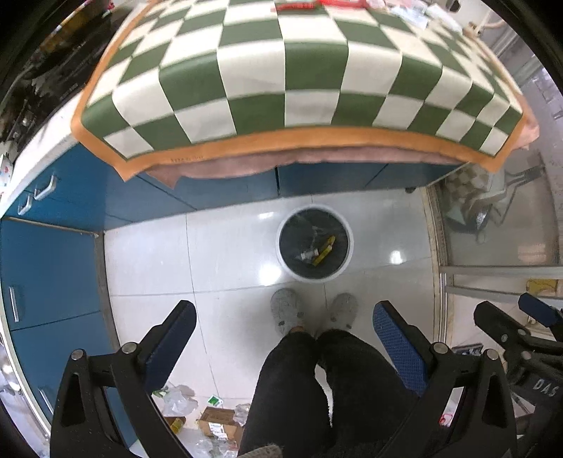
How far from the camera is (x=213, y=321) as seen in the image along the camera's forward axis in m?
0.872

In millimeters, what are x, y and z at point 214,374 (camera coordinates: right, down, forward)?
(-320, 631, 843)

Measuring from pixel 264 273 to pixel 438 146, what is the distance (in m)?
0.763

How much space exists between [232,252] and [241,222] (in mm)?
132

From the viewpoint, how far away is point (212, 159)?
14.27 inches

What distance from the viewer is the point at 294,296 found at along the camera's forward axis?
860 millimetres

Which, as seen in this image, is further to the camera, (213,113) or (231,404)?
(231,404)

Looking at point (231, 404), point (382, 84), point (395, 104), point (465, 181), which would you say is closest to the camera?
point (382, 84)

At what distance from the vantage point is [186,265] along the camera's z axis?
89.9 cm

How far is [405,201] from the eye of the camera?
0.944 meters

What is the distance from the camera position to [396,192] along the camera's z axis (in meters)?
0.947

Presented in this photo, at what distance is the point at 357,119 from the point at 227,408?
4.030ft

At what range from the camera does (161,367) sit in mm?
66

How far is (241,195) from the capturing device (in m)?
0.766

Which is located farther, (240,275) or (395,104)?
(240,275)

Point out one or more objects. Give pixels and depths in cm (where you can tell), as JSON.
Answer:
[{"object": "cabinets", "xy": [225, 190], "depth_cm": 67.2}, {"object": "cardboard box", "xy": [220, 425]}, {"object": "trash bin", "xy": [314, 245], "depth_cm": 81.6}, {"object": "tablecloth", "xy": [299, 77], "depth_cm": 21.1}, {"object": "floor", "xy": [229, 254], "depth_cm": 90.3}]

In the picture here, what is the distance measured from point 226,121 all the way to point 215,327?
0.843 metres

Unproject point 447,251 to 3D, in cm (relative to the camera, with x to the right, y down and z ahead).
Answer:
(85.3, 6.0, 89.0)
